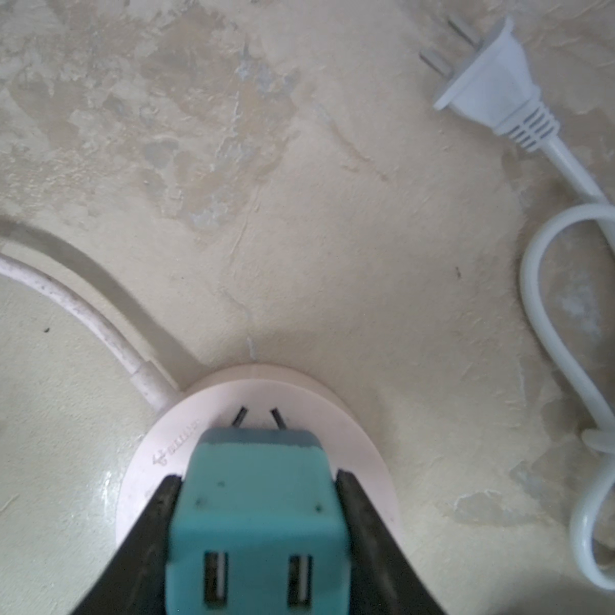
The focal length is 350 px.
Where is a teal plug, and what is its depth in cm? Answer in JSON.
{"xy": [260, 543], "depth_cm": 7.2}
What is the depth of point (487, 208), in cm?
14.5
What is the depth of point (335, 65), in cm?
14.8
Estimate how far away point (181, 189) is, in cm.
15.0
